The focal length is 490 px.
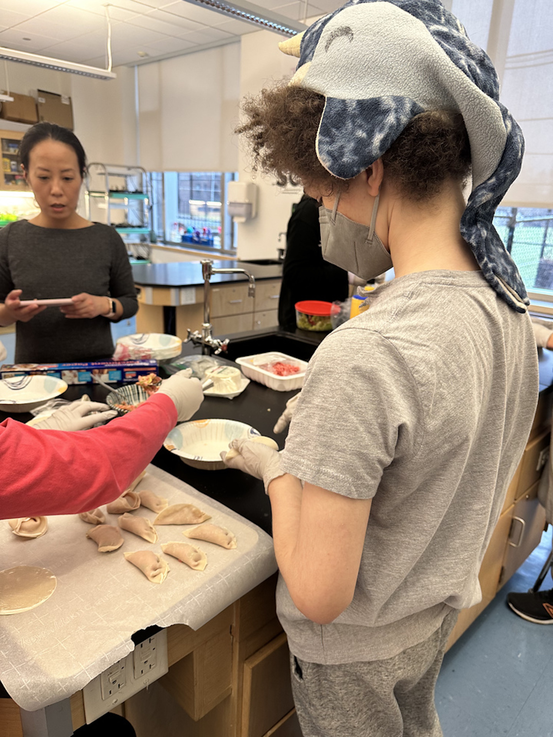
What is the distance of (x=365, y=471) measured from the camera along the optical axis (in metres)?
0.56

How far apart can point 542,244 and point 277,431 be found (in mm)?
3134

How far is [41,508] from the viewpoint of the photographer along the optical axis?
0.72 m

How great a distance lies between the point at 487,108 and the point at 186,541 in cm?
80

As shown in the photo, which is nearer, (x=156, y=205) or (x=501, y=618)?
(x=501, y=618)

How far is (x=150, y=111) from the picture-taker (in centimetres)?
657

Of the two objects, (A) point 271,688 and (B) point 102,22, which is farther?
(B) point 102,22

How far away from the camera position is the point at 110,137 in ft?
23.1

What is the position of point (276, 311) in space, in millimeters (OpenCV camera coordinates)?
(1, -544, 4734)

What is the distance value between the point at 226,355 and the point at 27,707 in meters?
1.55

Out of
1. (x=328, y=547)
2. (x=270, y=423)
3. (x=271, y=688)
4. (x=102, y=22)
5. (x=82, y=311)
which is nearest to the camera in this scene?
(x=328, y=547)

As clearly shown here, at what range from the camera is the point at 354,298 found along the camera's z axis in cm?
198

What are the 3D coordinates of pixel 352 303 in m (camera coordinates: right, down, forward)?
(0.31, -0.27, 2.02)

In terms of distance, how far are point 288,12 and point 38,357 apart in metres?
3.97

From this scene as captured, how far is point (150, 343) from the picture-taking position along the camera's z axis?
188 centimetres

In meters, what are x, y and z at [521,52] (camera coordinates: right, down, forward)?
(1.60, -2.06, 3.22)

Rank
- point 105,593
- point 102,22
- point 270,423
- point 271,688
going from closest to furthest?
point 105,593
point 271,688
point 270,423
point 102,22

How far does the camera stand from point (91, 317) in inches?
71.4

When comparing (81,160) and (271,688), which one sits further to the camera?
(81,160)

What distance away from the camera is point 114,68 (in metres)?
6.70

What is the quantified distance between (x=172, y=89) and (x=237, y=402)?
5.96 m

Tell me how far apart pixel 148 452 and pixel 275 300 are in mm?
3796

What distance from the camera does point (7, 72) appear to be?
20.2 ft
